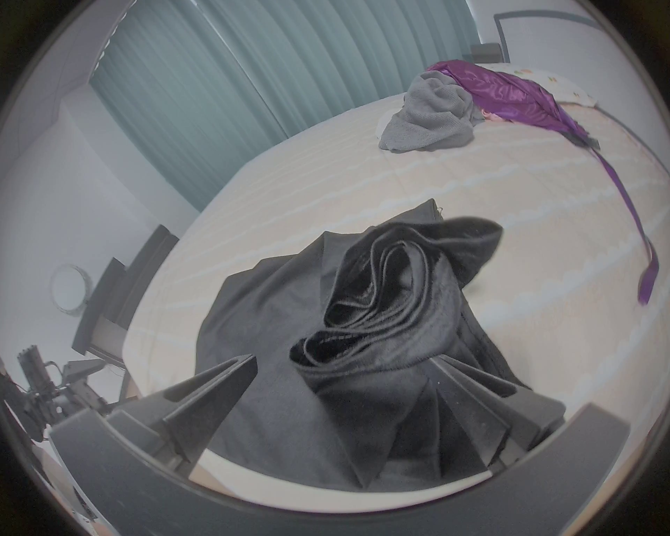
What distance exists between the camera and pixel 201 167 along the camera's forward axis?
1.484 metres

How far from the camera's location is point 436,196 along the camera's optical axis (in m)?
0.185

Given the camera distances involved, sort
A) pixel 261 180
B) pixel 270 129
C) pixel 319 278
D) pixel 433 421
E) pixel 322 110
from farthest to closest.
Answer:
pixel 270 129, pixel 322 110, pixel 261 180, pixel 319 278, pixel 433 421

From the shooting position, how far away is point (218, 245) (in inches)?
15.14

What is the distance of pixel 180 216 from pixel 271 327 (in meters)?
2.548

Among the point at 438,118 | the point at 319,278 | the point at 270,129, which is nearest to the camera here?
the point at 319,278

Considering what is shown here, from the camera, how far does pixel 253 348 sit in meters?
0.149

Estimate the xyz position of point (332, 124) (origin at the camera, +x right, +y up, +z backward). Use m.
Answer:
(-0.010, 0.710, -0.747)

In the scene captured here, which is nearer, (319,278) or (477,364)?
(477,364)

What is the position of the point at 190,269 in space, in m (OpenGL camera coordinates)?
(-0.378, -0.003, -0.398)

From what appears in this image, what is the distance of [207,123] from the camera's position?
3.709ft

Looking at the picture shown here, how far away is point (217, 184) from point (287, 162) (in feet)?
5.481

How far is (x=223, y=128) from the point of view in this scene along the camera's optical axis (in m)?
1.183

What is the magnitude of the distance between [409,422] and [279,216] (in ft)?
1.096

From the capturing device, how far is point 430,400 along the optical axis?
0.077m

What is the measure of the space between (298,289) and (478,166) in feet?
0.903

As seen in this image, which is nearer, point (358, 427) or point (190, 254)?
point (358, 427)

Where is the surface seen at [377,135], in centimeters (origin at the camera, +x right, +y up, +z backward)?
(9.5, 29.8, -34.6)

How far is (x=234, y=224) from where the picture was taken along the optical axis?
415mm

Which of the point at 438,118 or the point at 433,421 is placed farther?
the point at 438,118

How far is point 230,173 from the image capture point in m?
1.562

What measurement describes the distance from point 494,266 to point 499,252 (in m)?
0.016
